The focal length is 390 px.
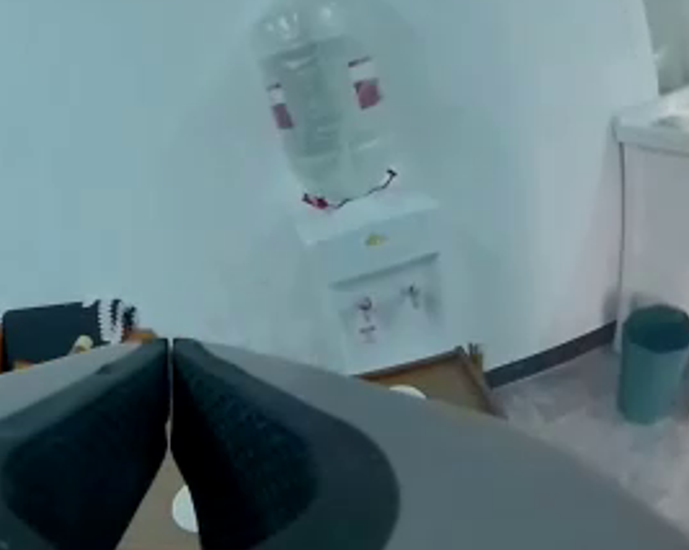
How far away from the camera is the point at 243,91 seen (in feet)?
3.049

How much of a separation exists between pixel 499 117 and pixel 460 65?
181 mm

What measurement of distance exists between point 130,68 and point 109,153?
263mm

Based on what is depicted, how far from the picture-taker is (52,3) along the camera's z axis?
69.9 cm

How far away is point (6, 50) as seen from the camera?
71.7cm

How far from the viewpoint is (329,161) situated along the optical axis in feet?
2.673

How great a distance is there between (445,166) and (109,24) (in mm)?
1025

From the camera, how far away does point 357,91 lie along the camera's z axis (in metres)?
0.758

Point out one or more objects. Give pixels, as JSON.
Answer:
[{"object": "table", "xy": [156, 540]}]

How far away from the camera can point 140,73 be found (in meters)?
0.850

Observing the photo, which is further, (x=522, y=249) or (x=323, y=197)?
(x=522, y=249)

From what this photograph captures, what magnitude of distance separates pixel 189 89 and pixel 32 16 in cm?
56.5

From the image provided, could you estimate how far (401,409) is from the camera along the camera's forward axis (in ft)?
0.297

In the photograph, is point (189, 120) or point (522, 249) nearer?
point (189, 120)

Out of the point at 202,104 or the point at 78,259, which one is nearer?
the point at 202,104

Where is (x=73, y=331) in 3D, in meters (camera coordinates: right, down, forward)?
(-0.832, 0.237, 1.082)

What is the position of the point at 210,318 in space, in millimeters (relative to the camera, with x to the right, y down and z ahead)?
(-403, 150, 1208)

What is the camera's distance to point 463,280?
127.1cm
